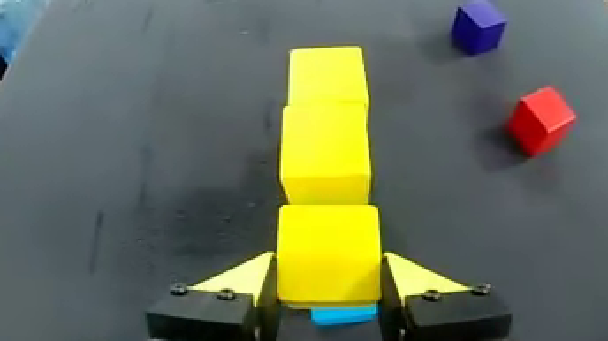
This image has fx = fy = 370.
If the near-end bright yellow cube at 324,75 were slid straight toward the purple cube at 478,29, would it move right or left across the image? right
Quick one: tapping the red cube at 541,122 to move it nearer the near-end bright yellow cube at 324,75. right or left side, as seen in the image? right
